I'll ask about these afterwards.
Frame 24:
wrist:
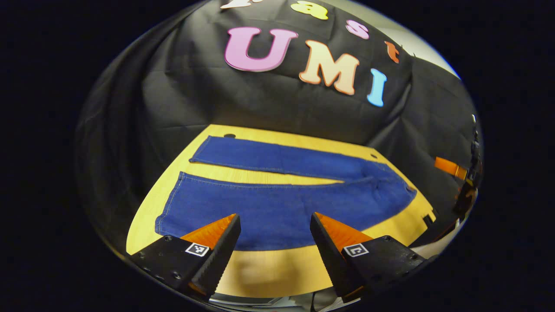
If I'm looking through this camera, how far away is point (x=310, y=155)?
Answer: About 21.8 inches.
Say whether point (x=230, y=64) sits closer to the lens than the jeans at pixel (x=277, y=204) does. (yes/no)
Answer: No.
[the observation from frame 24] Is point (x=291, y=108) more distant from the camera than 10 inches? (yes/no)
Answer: Yes.
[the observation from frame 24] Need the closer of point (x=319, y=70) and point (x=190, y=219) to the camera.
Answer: Point (x=190, y=219).
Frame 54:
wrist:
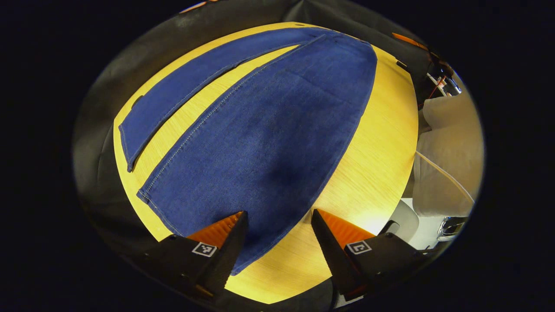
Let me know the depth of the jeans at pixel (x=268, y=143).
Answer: About 6.1 inches.
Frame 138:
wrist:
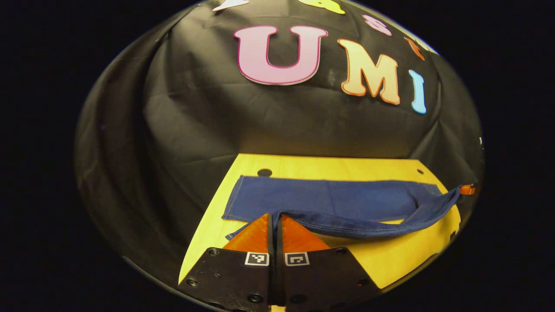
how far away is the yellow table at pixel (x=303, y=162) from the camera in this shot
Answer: About 22.1 inches.
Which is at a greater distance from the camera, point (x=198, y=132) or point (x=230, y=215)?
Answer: Point (x=198, y=132).
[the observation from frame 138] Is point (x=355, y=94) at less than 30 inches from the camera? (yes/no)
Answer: Yes.
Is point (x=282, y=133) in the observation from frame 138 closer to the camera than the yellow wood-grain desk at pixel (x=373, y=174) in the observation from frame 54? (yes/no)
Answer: No.
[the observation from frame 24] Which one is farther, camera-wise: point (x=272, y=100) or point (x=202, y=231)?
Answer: Point (x=272, y=100).
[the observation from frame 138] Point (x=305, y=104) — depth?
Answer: About 17.3 inches.
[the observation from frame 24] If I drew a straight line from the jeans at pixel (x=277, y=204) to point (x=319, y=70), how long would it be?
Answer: About 26.1 inches.
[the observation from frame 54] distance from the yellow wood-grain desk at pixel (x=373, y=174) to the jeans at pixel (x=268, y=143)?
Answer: About 5.6 inches.
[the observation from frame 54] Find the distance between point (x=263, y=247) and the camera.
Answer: About 5.0 inches.
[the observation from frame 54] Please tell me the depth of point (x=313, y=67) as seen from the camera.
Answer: About 7.6 inches.
